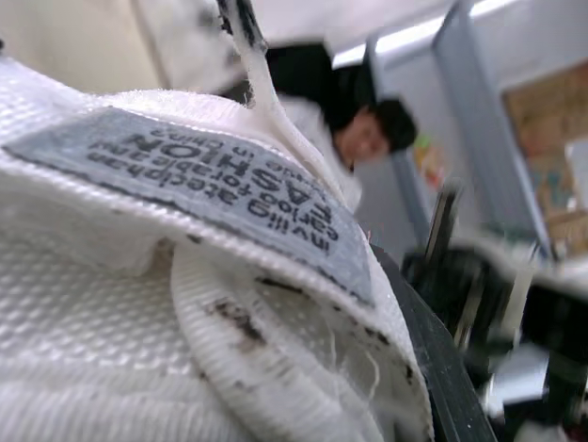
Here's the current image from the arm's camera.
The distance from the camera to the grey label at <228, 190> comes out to 2 inches.
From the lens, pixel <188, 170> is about 2 inches away.
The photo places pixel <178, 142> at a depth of 2 inches.
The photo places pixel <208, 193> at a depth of 2 inches.
